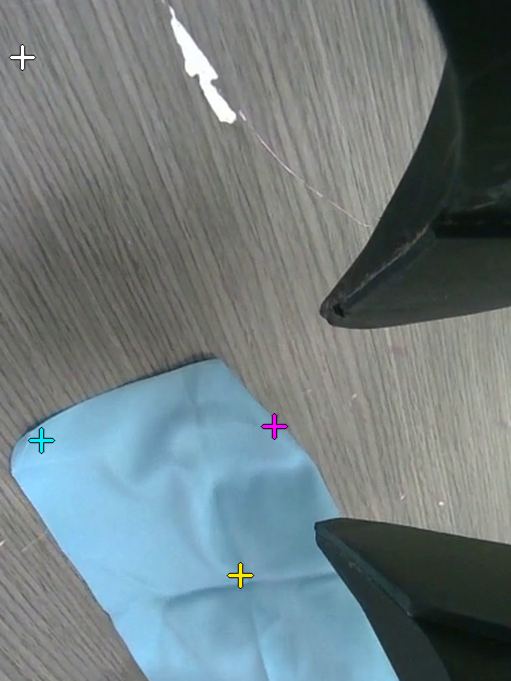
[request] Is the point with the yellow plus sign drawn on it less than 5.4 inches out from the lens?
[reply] nope
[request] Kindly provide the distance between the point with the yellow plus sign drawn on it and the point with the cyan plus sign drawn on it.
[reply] 3.0 inches
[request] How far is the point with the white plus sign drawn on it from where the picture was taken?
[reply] 5.6 inches
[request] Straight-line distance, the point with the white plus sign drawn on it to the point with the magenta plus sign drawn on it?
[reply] 4.6 inches
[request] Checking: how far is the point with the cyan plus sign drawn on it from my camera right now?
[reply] 6.5 inches
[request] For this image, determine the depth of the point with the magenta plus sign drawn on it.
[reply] 7.3 inches
